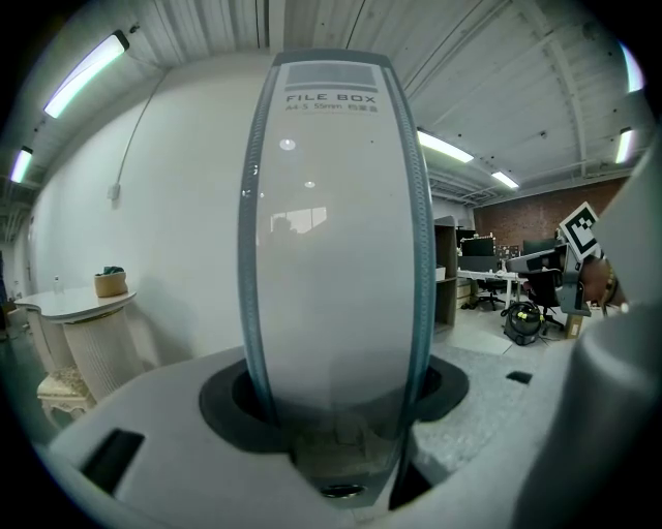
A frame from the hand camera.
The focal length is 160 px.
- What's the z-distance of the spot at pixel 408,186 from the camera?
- 6.4 centimetres
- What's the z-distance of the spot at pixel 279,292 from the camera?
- 6.2 centimetres
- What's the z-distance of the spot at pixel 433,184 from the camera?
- 309.3 centimetres
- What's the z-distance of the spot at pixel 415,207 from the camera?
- 6.4 centimetres
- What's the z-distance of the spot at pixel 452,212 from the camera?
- 361.8 centimetres
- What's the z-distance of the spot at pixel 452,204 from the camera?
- 362.5 centimetres
